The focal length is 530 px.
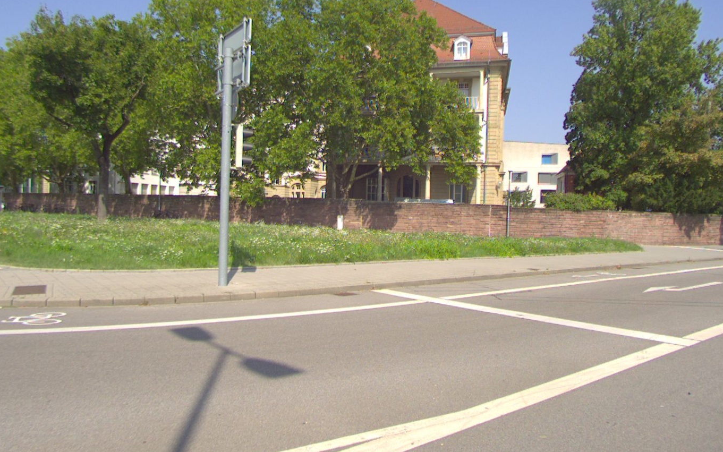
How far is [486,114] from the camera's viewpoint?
49.9 meters

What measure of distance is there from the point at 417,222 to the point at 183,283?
96.0 ft

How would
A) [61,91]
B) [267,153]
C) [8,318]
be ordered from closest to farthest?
[8,318] < [61,91] < [267,153]

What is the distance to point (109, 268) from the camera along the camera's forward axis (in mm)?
11197

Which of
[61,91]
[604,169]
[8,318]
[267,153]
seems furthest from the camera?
[604,169]

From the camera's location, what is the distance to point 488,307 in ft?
31.5

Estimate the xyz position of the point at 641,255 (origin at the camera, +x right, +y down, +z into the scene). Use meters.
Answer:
(12.34, 1.26, 24.44)

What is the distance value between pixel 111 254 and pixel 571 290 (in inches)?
438

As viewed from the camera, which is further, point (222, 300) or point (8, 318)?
point (222, 300)

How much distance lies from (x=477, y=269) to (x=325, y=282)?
5965 mm

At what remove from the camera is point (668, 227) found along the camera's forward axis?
3992 cm

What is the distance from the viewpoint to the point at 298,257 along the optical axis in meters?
14.4

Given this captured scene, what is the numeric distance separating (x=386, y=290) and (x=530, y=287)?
3.75m

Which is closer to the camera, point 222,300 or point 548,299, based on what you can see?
point 222,300

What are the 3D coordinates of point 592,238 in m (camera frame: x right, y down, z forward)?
(13.01, 0.67, 30.95)

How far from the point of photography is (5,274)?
10.1 metres

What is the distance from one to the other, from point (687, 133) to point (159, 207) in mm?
42625

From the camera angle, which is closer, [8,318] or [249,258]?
[8,318]

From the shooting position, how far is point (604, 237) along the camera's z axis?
103ft

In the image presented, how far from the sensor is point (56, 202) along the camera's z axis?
5228 cm

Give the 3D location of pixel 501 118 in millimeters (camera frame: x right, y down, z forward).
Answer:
(12859, -9635, 49792)

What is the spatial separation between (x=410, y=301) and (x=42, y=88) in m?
20.2

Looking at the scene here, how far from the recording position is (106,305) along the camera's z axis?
847 centimetres
